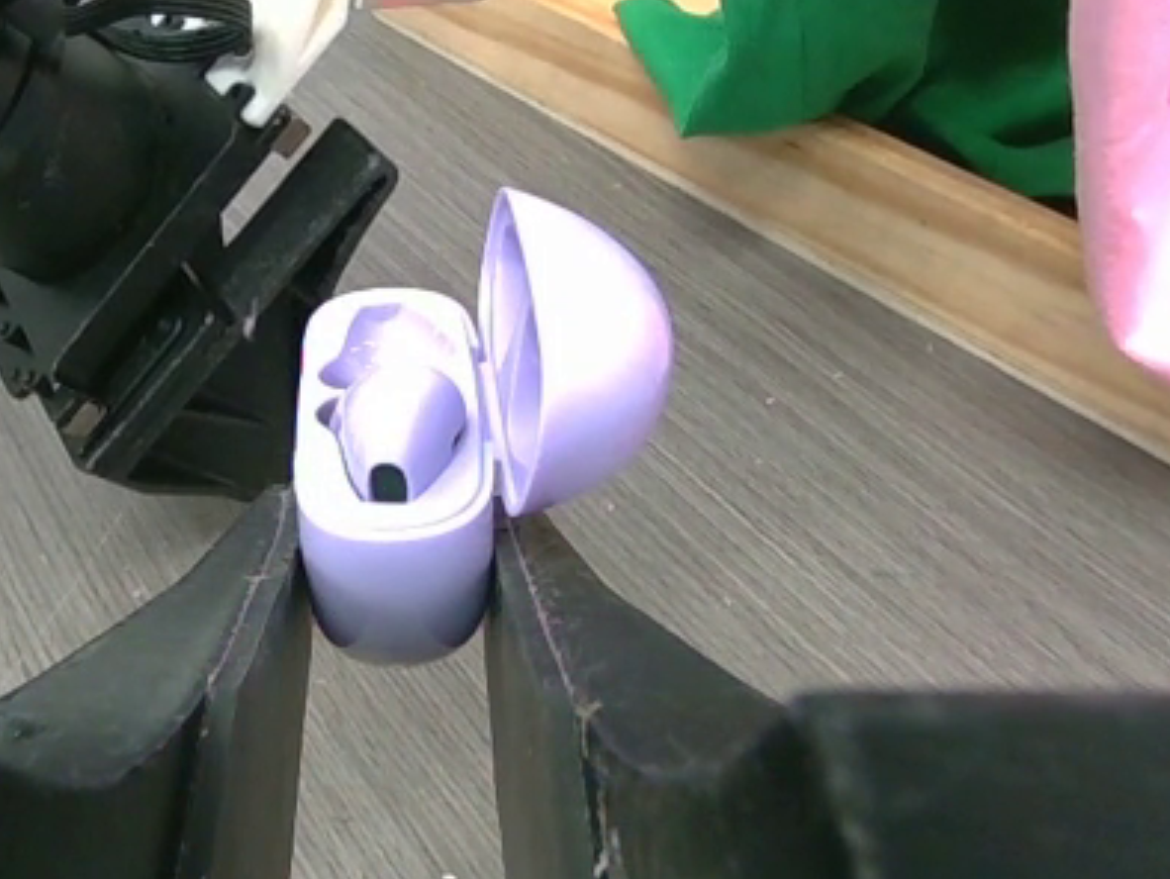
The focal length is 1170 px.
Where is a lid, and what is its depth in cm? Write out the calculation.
Pixel: (571, 316)
Edges: (489, 356), (668, 330)
Span in pixels = sqrt((668 - 489)^2 + (356 - 330)^2) = 181 px
True span: about 1.9 cm
Depth = focal length * true span / span in pixels = 1170 * 1.9 / 181 = 12.3 cm
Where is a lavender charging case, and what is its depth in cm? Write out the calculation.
Pixel: (452, 414)
Edges: (306, 569), (610, 239)
Span in pixels = sqrt((610 - 306)^2 + (569 - 239)^2) = 449 px
True span: about 4.6 cm
Depth = focal length * true span / span in pixels = 1170 * 4.6 / 449 = 12.0 cm
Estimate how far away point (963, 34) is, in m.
0.433
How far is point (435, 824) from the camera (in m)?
0.272
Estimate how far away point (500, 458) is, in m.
0.119
